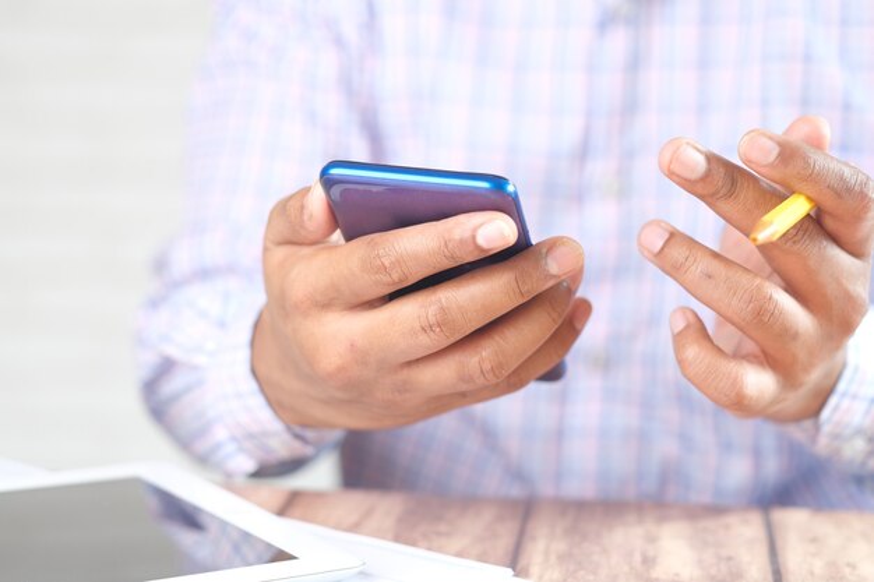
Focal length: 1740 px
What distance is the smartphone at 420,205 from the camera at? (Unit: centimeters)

63.5 cm.

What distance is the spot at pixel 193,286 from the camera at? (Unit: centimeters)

90.8 cm.

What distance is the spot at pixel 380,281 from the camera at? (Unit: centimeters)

65.3 cm.

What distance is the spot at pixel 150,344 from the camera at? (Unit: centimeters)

90.7 cm.

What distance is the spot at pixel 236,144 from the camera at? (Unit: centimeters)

92.8 cm.

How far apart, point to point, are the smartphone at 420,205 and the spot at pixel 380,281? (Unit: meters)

0.036 m.

